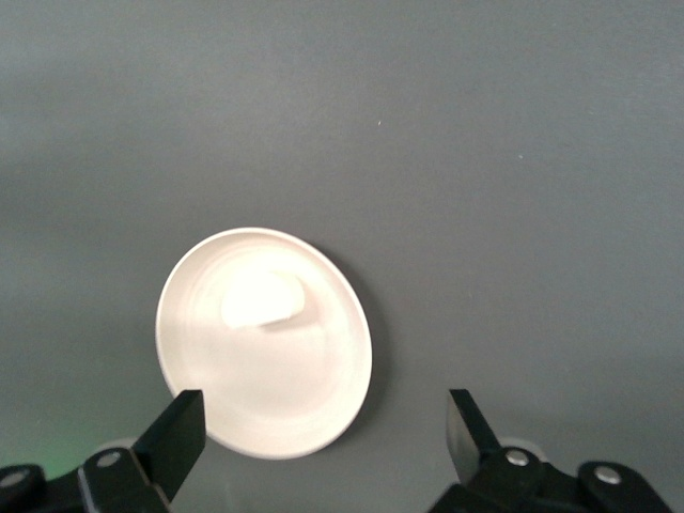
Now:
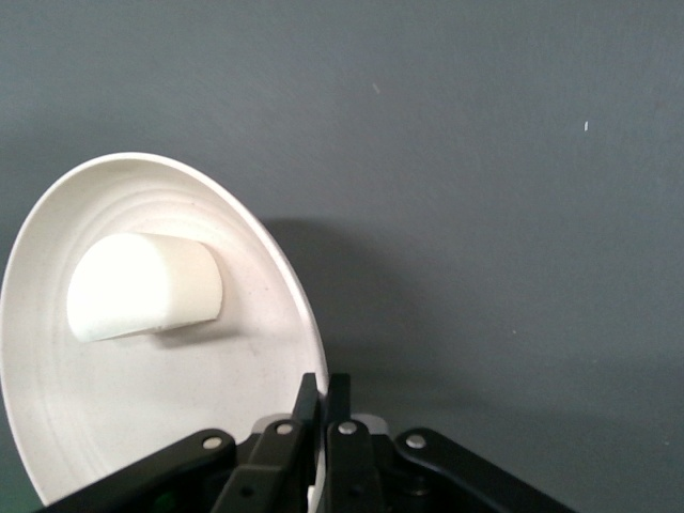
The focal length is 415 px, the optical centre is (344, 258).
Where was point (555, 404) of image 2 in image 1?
[492, 343]
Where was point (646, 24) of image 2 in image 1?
[556, 89]
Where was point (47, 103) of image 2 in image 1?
[127, 121]
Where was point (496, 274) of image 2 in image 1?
[455, 255]
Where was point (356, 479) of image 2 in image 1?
on the gripper
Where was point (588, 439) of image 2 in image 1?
[513, 367]
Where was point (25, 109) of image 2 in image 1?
[109, 125]
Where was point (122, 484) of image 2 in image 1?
on the gripper
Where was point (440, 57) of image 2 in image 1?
[421, 103]
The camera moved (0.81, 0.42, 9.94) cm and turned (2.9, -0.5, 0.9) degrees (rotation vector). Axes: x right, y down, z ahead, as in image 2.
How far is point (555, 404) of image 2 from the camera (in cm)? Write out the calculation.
In image 1: (492, 343)
Lens distortion: small
Corrected for the turn = (492, 343) rotated by (-2.9, 0.5, -0.9) degrees = (499, 363)
Parallax in x = 499 − 555 = -56 px
Pixels from centre = 499 − 344 = 155 px
Depth = (focal length × move right − pixels from centre × move ahead) ÷ parallax = (415 × 0.81 − 155 × 9.94) ÷ (-56) = (336.15 − 1540.7) ÷ (-56) = -1204.55 ÷ (-56) = 21.5 cm
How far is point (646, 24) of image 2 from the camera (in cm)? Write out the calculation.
In image 1: (556, 89)
Lens distortion: small
Corrected for the turn = (556, 89) rotated by (-2.9, 0.5, -0.9) degrees = (554, 109)
Parallax in x = 554 − 646 = -92 px
Pixels from centre = 554 − 344 = 210 px
Depth = (focal length × move right − pixels from centre × move ahead) ÷ parallax = (415 × 0.81 − 210 × 9.94) ÷ (-92) = (336.15 − 2087.4) ÷ (-92) = -1751.25 ÷ (-92) = 19.0 cm
